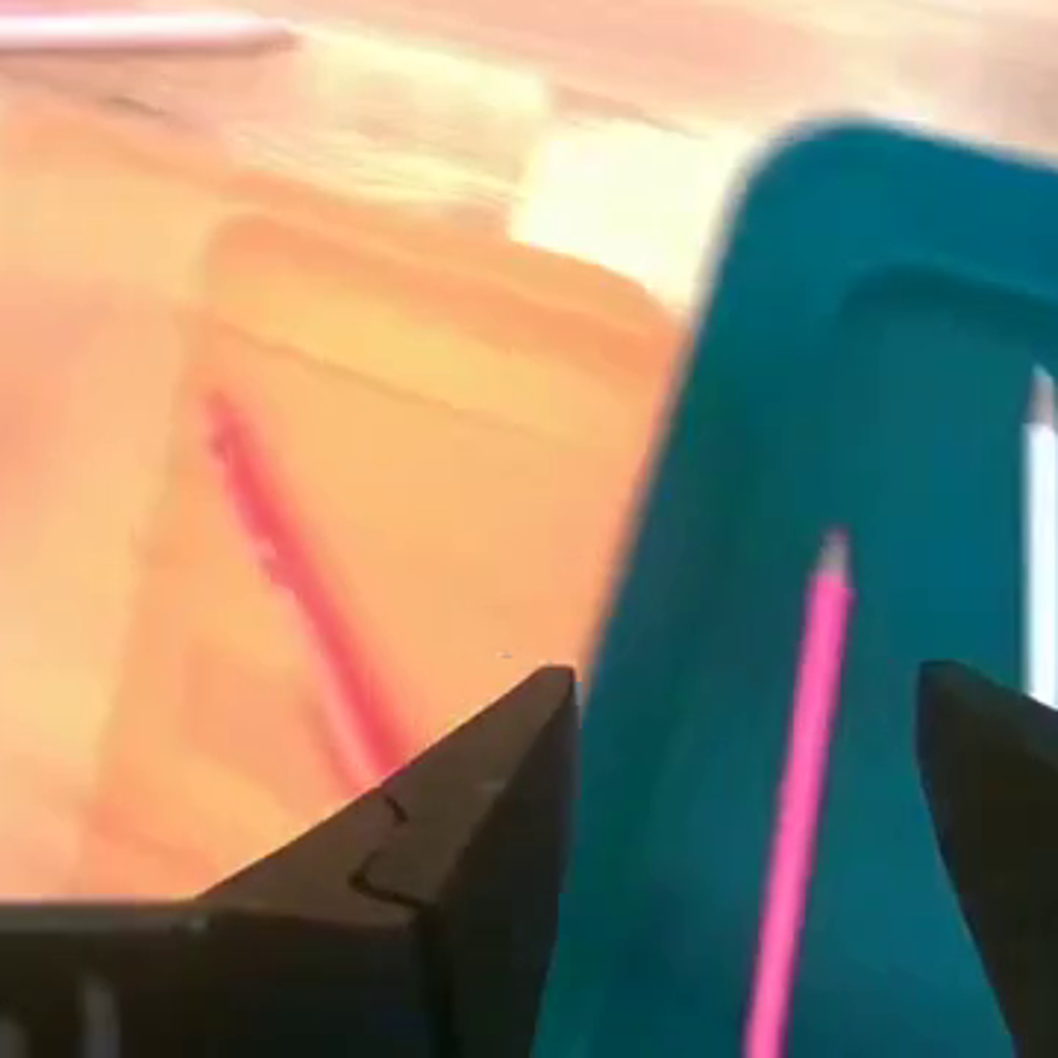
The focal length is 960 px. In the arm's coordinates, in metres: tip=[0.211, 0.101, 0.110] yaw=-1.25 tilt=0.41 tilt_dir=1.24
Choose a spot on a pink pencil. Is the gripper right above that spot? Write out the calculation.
Pink pencil: pixel (824, 630)
Going straight down, the gripper lands at: (873, 555)
Gap right in the image ~ -0.012 m
Gap up in the image ~ -0.019 m
Image right, in the arm's axes = (cos(yaw), sin(yaw)) = (cos(-1.25), sin(-1.25)) = (0.315, -0.949)
Image up, in the arm's axes = (-sin(yaw), cos(yaw)) = (0.949, 0.315)
Move = gap right * image right + gap up * image up = -0.012 * (0.315, -0.949) + (-0.019) * (0.949, 0.315) = (-0.022, 0.005) m
Target = tip + move = (0.211, 0.101) + (-0.022, 0.005) = (0.189, 0.106) m
Length of the move = sqrt((-0.022)**2 + 0.005**2) = 0.023 m
Lined up (within 0.02 m)? 0.023 >= 0.02, so no
